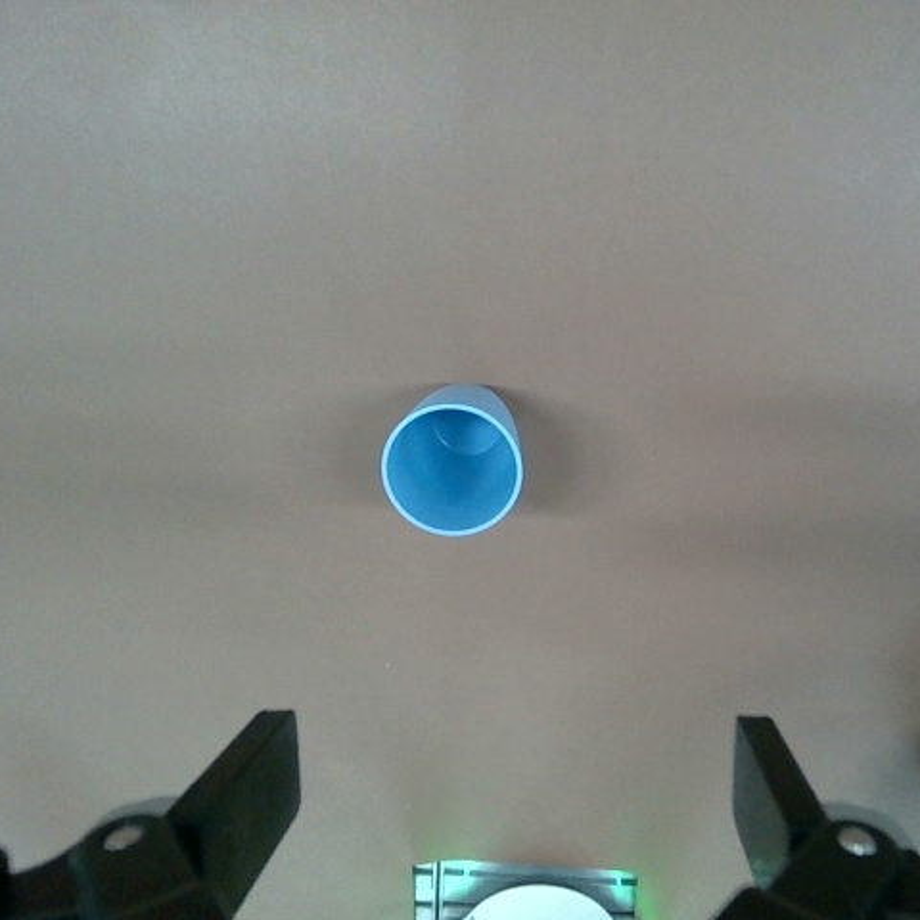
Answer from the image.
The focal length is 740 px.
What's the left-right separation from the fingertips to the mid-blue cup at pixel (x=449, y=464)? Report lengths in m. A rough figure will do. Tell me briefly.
For the mid-blue cup at pixel (x=449, y=464): 0.07 m left.

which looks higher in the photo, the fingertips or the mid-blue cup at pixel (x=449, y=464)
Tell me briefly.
The mid-blue cup at pixel (x=449, y=464) is higher in the photo.

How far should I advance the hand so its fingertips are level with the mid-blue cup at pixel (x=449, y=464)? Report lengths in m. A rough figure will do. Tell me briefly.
About 0.34 m, forward only.

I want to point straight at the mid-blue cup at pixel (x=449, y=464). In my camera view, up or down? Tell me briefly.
Up, in its own frame.

